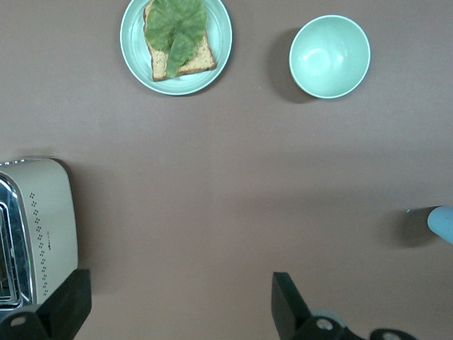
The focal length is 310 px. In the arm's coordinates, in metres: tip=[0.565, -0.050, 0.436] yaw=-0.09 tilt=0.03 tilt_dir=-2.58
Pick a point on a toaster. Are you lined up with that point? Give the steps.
Toaster: at (12, 206)
Where the gripper would land: (201, 180)
Error right in the picture ~ -0.264 m
Error up in the picture ~ -0.010 m
Picture right, in the arm's axes = (cos(yaw), sin(yaw)) = (cos(-0.09), sin(-0.09)) = (0.996, -0.090)
Picture up, in the arm's axes = (-sin(yaw), cos(yaw)) = (0.090, 0.996)
Move = error right * picture right + error up * picture up = -0.264 * (0.996, -0.090) + (-0.010) * (0.090, 0.996) = (-0.264, 0.014) m
Target = tip + move = (0.565, -0.050) + (-0.264, 0.014) = (0.301, -0.036) m
Length of the move = sqrt((-0.264)**2 + 0.014**2) = 0.264 m
Lined up (within 0.02 m)? 0.264 >= 0.02, so no
